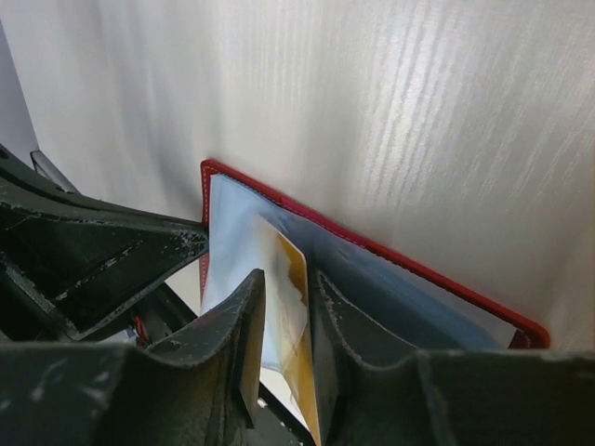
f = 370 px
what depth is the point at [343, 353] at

6.8cm.

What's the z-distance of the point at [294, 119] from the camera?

13.4cm.

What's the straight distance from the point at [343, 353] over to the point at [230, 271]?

13.4cm.

